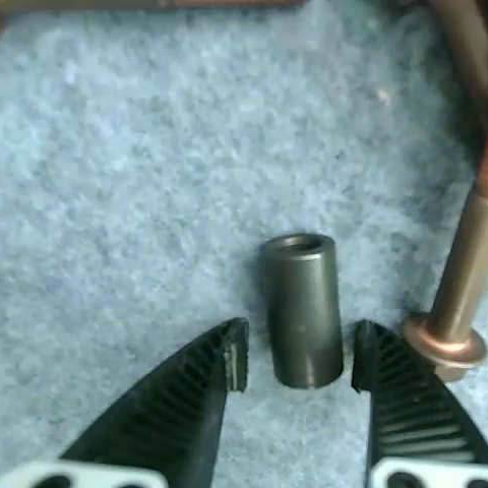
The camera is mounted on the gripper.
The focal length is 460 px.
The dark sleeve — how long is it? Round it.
0.04 m
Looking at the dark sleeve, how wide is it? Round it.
0.02 m
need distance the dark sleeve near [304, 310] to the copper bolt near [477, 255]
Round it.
0.04 m
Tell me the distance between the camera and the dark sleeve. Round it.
0.11 m
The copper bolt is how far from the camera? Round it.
0.10 m
